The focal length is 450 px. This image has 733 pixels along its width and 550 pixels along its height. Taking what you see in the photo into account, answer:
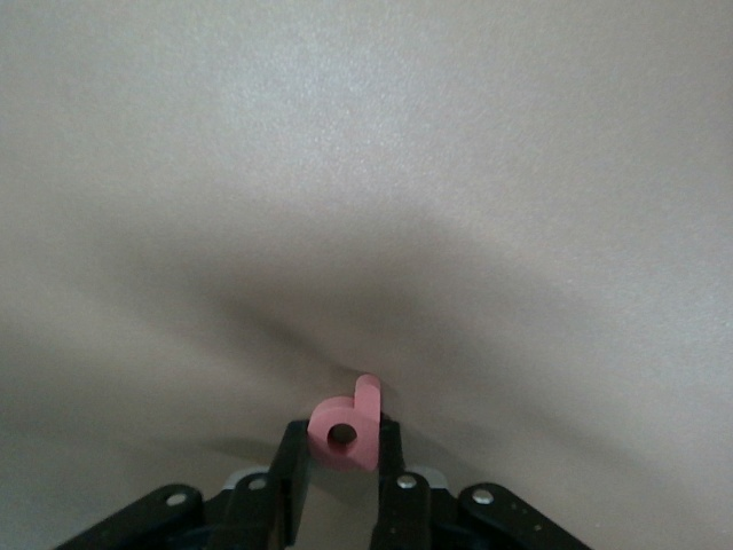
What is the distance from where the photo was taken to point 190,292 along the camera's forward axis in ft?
0.47

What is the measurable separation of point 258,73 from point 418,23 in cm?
5.0

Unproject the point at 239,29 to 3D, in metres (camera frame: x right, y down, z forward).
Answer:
(-0.038, -0.073, 0.129)

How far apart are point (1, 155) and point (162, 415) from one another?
9.5 centimetres

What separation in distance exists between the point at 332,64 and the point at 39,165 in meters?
0.09

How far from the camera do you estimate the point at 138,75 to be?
0.13 meters

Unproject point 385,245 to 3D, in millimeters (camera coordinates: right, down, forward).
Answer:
(5, -11, 144)

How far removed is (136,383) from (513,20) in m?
0.17

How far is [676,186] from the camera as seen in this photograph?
14.4cm

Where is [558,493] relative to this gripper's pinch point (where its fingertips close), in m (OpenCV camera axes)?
(0.081, 0.018, 0.001)

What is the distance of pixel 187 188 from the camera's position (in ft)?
0.45

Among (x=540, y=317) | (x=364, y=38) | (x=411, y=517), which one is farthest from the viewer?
(x=540, y=317)

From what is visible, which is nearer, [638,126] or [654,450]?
[638,126]

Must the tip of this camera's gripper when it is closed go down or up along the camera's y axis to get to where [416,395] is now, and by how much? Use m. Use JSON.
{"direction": "up", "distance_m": 0.022}

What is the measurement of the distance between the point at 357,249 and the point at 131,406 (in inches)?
3.71

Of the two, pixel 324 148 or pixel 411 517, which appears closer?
pixel 411 517

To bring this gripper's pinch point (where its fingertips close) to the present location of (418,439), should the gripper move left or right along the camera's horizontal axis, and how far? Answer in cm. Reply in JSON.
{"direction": "right", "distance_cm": 2.8}

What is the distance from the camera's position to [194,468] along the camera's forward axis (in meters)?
0.16

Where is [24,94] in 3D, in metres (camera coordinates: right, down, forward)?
(-0.102, -0.055, 0.130)

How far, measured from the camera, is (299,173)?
138mm

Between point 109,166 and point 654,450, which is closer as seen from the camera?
point 109,166

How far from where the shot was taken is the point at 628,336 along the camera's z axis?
0.15 m

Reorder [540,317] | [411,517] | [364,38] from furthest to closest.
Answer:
[540,317] → [364,38] → [411,517]

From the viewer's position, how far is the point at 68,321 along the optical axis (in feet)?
0.47

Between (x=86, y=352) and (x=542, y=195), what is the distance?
0.16 meters

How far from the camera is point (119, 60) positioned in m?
0.13

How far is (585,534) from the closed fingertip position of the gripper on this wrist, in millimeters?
100
